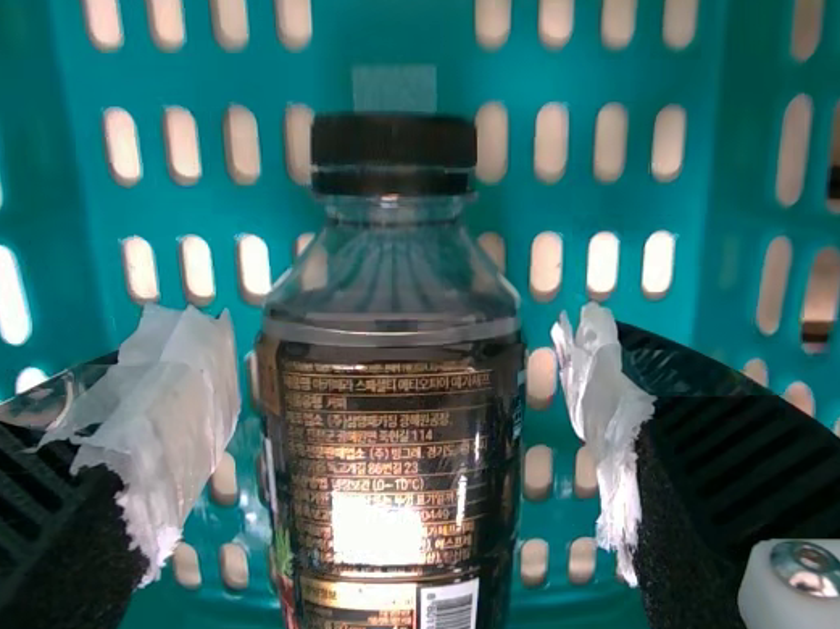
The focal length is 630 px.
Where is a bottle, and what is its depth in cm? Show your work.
Location: (390, 352)
Edge pixels: (263, 421), (521, 421)
Span in the image = 521 - 263 = 258 px
Physical span ≈ 5.9 cm
Depth = focal length · physical span / span in the image = 630 · 5.9 / 258 = 14.4 cm
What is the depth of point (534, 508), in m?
0.221
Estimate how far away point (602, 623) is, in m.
0.228
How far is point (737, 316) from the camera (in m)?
0.195
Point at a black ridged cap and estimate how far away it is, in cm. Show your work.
Location: (366, 154)
Edge pixels: (311, 154), (476, 154)
Span in the image = 476 - 311 = 165 px
Physical span ≈ 3.8 cm
Depth = focal length · physical span / span in the image = 630 · 3.8 / 165 = 14.5 cm
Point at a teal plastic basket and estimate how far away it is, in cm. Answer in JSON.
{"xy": [689, 54], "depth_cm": 17.9}
